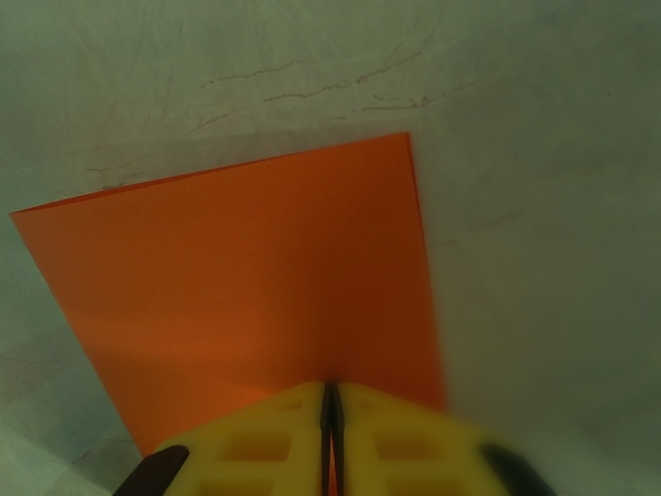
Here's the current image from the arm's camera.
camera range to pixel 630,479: 7.1 centimeters
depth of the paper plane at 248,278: 8.6 centimeters
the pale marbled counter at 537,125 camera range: 5.9 centimeters
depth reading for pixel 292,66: 7.1 centimeters
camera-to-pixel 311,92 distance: 7.1 centimeters
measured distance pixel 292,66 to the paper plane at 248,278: 4.2 centimeters
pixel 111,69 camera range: 8.7 centimeters
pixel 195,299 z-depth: 9.3 centimeters
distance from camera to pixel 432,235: 7.1 centimeters
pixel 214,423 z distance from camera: 7.0 centimeters
